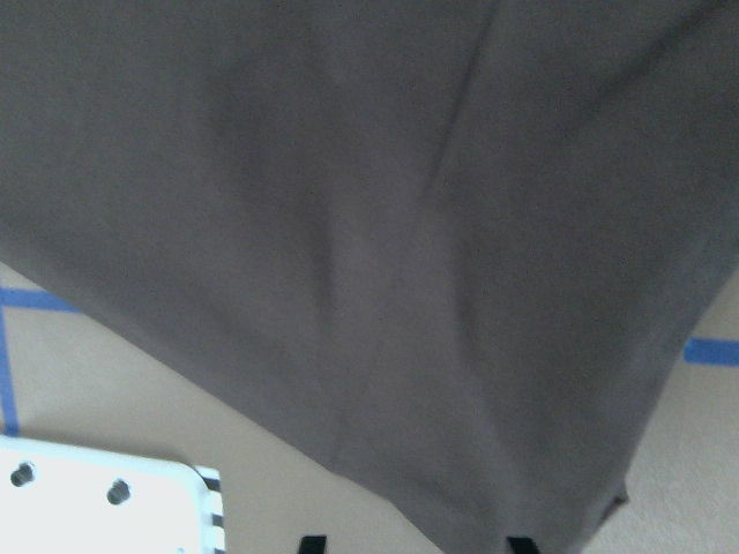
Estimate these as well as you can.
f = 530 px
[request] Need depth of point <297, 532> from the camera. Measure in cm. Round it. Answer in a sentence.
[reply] In this image, the depth of point <297, 532> is roughly 28 cm.
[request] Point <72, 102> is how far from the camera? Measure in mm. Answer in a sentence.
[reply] In camera coordinates, point <72, 102> has a depth of 262 mm.
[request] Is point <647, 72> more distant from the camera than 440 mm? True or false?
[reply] False.
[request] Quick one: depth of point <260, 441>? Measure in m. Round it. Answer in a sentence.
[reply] Point <260, 441> appears at a camera distance of 0.28 m.
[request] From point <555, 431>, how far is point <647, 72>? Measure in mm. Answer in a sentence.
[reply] Between point <555, 431> and point <647, 72>, the distance is 148 mm.
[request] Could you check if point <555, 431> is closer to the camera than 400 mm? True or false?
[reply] True.
